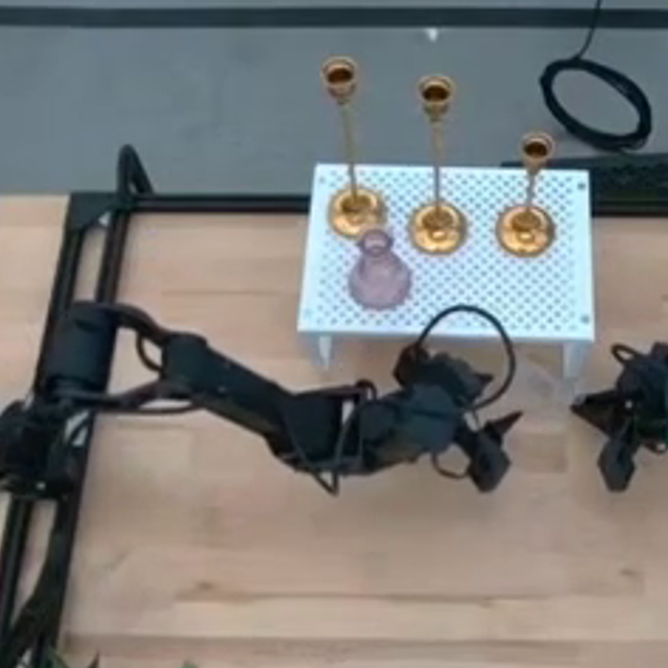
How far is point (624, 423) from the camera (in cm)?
99.5
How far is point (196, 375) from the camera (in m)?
0.740
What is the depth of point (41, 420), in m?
0.816
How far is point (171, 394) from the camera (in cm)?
74.3
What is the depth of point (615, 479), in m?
0.955
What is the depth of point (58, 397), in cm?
70.1
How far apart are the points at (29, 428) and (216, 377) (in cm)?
21.2
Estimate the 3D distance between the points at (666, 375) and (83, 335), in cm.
58.4
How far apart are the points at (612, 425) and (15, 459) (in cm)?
61.9
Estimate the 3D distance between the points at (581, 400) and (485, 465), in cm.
17.7
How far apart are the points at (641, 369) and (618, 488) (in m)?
0.131
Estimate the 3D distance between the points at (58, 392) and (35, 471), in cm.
25.5
